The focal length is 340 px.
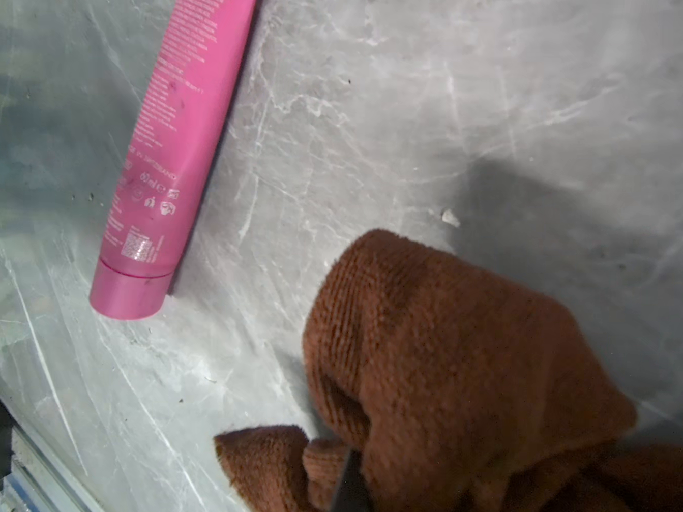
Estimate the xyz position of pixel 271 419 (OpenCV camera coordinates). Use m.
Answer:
(-0.029, 0.066, 0.160)

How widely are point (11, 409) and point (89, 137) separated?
0.252 metres

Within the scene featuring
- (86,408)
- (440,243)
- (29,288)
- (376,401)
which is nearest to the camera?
(376,401)

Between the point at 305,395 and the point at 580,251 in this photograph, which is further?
the point at 305,395

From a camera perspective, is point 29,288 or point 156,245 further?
point 29,288

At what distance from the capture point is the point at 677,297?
0.076 m

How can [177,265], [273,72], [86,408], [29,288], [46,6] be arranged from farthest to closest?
[29,288] > [86,408] > [46,6] > [177,265] > [273,72]

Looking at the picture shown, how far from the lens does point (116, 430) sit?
0.777 ft

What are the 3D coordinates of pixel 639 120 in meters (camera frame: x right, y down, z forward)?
(0.073, -0.031, 0.074)

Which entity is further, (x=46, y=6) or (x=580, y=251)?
(x=46, y=6)

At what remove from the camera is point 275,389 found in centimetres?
15.6

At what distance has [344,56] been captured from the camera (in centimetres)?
11.4

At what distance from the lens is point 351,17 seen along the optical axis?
0.362 ft

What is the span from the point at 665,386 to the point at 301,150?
0.128m

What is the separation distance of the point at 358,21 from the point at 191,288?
0.135m

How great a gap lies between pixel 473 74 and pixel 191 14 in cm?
10.9

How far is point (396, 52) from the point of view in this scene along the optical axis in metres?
0.104

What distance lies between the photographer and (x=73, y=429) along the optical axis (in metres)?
0.269

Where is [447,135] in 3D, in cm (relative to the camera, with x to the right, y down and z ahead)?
(3.3, -3.5, 10.0)

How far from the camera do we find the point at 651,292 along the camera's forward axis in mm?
79

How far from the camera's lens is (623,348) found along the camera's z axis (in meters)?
0.084

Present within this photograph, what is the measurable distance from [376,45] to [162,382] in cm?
19.1
